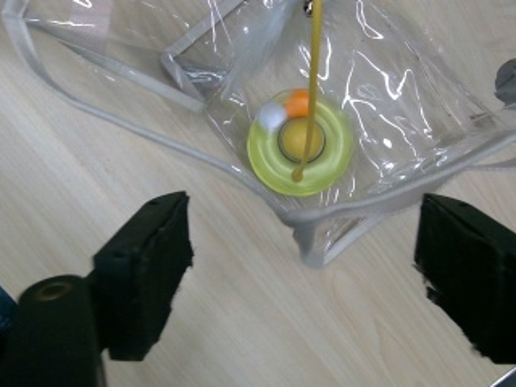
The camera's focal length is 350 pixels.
Q: What's the camera's distance to pixel (x=335, y=239)? Use a full sentence.
A: Along the camera's viewing axis, pixel (x=335, y=239) is 13.4 in out.
Q: which one closer to camera, pixel (x=367, y=26) or pixel (x=129, y=271)? Use a full sentence.
A: Of pixel (x=129, y=271) and pixel (x=367, y=26), the one nearer the lens is pixel (x=129, y=271).
Q: depth of pixel (x=194, y=366)
Use a full sentence.
A: The depth of pixel (x=194, y=366) is 13.8 in.
Q: Guess how far pixel (x=276, y=70) is from the lens. Use a full sentence.
A: Pixel (x=276, y=70) has a depth from the camera of 12.8 in.
Q: If you measured straight from pixel (x=276, y=347) to pixel (x=367, y=26) with a ruler, what would you get? Use a full sentence.
A: A string stretched from pixel (x=276, y=347) to pixel (x=367, y=26) would measure 12.8 in.
Q: Estimate depth: pixel (x=215, y=26). Use a full sentence.
A: Pixel (x=215, y=26) appears at a camera distance of 12.5 in.
Q: In three-dimensional space, how far apart are pixel (x=276, y=70) and pixel (x=129, y=271)? Use a full sentence.
A: Between pixel (x=276, y=70) and pixel (x=129, y=271), the distance is 11.5 in.
Q: What depth does the camera see pixel (x=276, y=347) at? Use a full sentence.
A: Pixel (x=276, y=347) sits 13.8 in from the camera.
